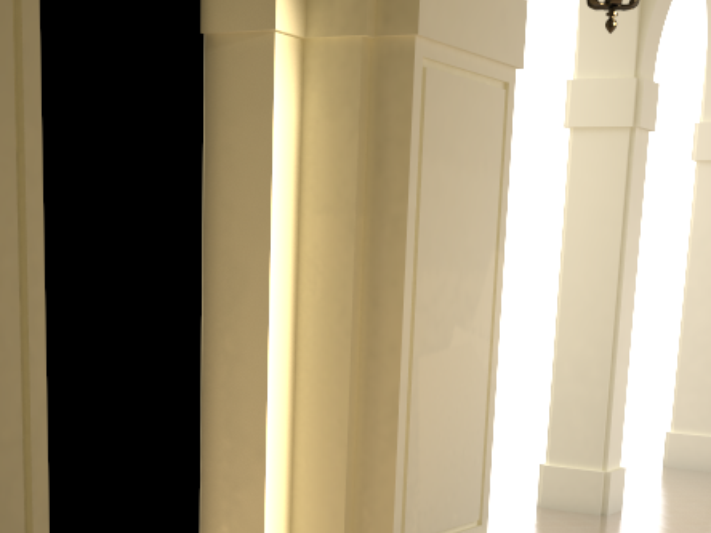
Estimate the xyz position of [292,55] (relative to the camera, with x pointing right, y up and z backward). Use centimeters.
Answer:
(-37, 120, -885)

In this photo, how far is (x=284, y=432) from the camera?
8.87 meters

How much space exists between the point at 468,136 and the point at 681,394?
28.3ft

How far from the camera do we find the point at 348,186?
878cm

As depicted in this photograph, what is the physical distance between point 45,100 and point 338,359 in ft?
7.65

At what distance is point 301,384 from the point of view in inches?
352

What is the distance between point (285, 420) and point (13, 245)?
331cm

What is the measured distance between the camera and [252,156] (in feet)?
28.8

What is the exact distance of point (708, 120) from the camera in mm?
16995

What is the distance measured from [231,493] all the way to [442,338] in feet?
5.51

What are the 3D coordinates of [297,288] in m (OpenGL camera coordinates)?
(-0.36, -0.14, -8.96)

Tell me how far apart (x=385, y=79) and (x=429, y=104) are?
311 mm

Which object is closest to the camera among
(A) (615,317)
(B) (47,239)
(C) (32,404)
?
(C) (32,404)

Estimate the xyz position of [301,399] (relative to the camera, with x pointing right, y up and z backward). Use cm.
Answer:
(-34, -82, -893)

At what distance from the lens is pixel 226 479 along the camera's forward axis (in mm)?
8857

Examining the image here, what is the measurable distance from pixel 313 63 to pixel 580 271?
5.43 meters

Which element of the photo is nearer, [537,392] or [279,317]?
[279,317]

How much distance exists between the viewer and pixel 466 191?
9345 mm

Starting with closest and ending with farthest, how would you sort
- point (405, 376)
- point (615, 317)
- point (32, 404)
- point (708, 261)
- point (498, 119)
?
point (32, 404)
point (405, 376)
point (498, 119)
point (615, 317)
point (708, 261)

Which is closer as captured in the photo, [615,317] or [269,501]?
[269,501]

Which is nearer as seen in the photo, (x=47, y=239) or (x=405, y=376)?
(x=47, y=239)

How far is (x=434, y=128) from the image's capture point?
29.3ft

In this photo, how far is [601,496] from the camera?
13425mm
